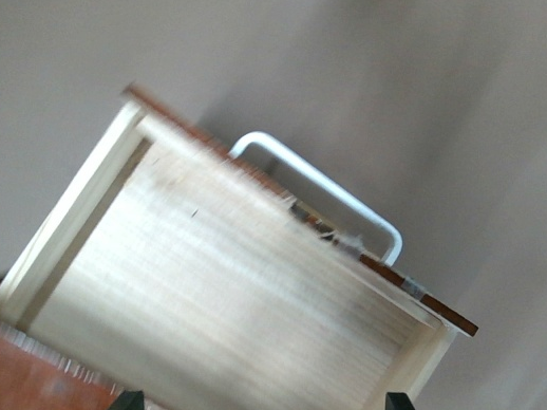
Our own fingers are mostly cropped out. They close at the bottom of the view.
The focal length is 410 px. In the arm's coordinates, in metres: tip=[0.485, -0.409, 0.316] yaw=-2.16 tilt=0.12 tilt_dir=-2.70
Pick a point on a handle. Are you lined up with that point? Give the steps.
Handle: pixel (261, 140)
Spot straight below the gripper: (255, 281)
Gap right in the image ~ 0.009 m
Gap up in the image ~ 0.124 m
Image right, in the arm's axes = (cos(yaw), sin(yaw)) = (cos(-2.16), sin(-2.16)) = (-0.556, -0.831)
Image up, in the arm's axes = (-sin(yaw), cos(yaw)) = (0.831, -0.556)
Move = gap right * image right + gap up * image up = 0.009 * (-0.556, -0.831) + 0.124 * (0.831, -0.556) = (0.098, -0.076) m
Target = tip + move = (0.485, -0.409) + (0.098, -0.076) = (0.583, -0.485) m
Length of the move = sqrt(0.098**2 + (-0.076)**2) = 0.124 m
Lined up (within 0.02 m)? 0.124 >= 0.02, so no
